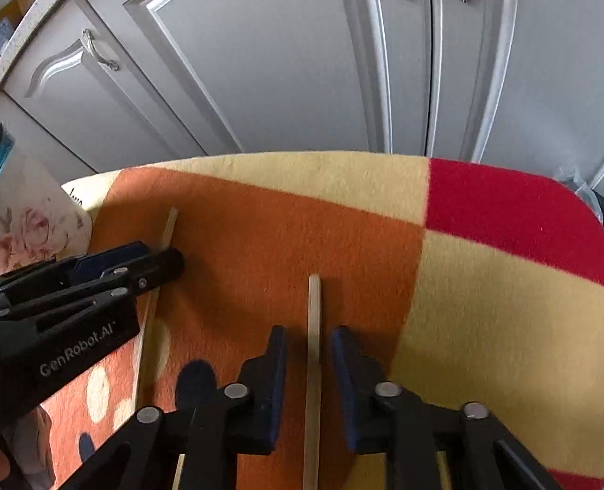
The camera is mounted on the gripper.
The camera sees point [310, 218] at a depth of 150 millimetres.
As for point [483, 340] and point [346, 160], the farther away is point [346, 160].
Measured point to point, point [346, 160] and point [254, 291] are 89 millimetres apart.
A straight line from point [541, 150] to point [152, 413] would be 567 millimetres long.
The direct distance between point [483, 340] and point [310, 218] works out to 105 millimetres.
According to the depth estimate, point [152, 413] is 60 millimetres from the camera.
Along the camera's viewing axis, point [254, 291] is 143 millimetres out.
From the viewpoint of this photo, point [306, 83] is 376 millimetres away.
